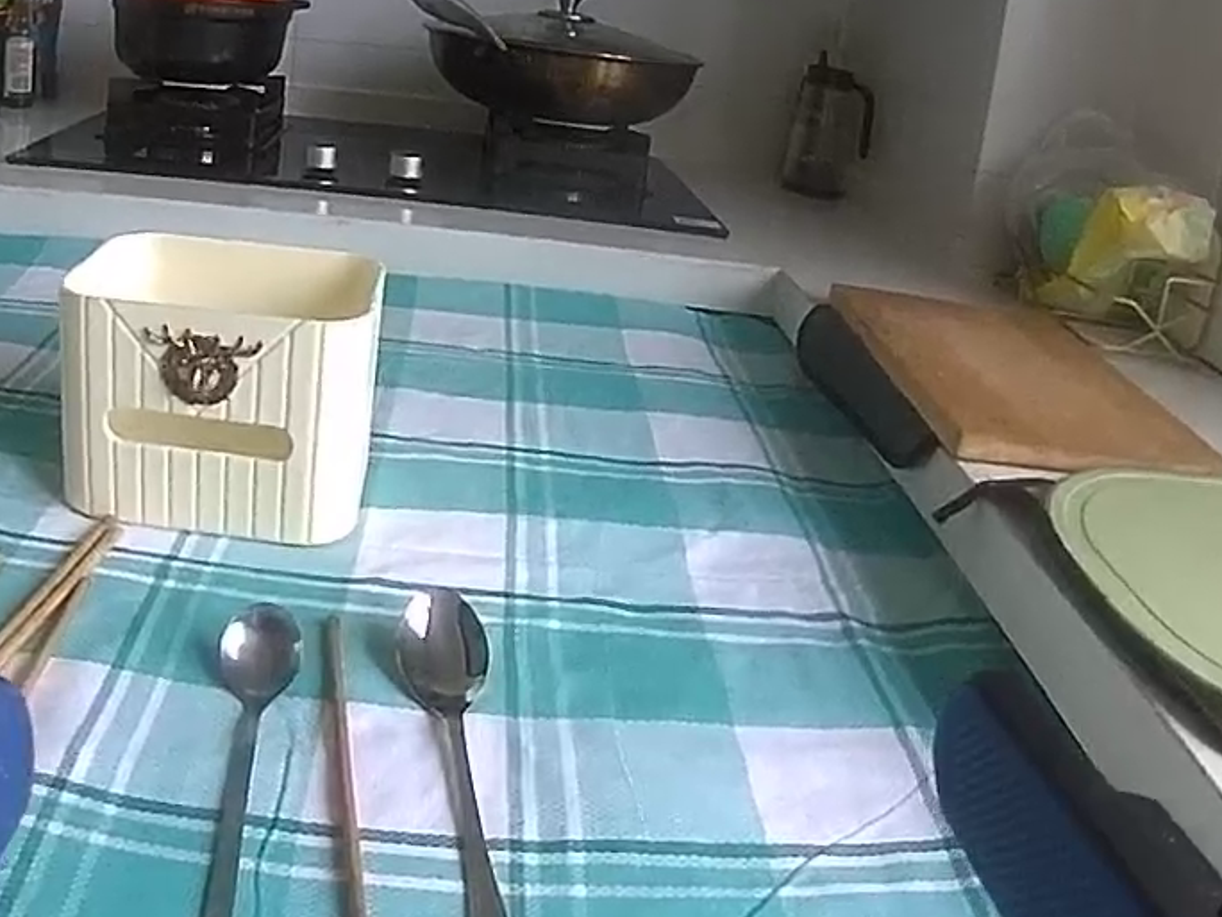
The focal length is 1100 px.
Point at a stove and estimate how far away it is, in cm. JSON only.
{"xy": [154, 133], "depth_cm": 119.7}
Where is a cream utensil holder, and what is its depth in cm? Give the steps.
Position in the image: (213, 365)
Opposite edges: (63, 373), (372, 403)
Size in the image = √((372 − 63)² + (403 − 373)²) = 310 px
Real size ≈ 16.0 cm
Depth = focal length × real size / size in the image = 1100 × 16.0 / 310 = 56.8 cm
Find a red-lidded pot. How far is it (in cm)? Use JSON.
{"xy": [204, 27], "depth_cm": 116.7}
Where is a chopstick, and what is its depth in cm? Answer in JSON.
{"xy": [342, 778], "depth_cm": 40.2}
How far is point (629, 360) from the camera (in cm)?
88.5
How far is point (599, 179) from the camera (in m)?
1.209
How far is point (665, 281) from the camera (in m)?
1.009
